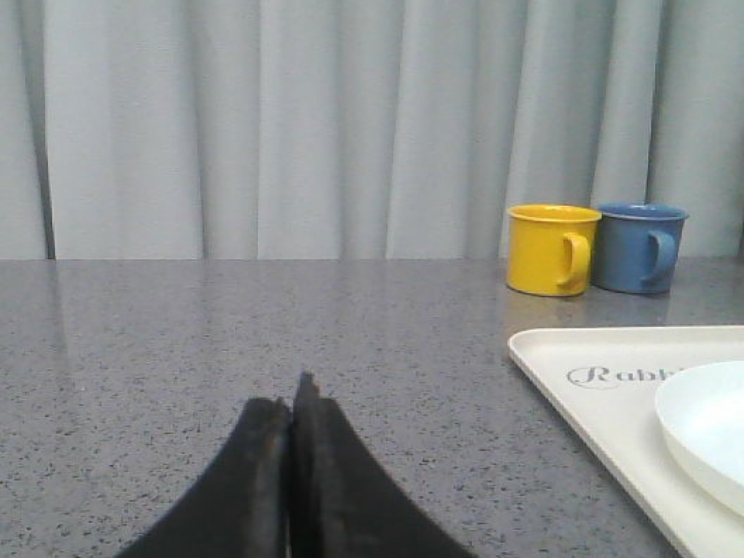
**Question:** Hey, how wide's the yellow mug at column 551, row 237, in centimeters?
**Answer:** 6.8 cm

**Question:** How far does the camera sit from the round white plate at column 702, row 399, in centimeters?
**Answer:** 36.2 cm

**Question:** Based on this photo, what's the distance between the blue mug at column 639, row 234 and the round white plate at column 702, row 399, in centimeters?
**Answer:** 24.9 cm

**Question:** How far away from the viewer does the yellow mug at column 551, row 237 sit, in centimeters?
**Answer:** 56.8 cm

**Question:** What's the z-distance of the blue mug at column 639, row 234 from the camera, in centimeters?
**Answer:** 57.6 cm

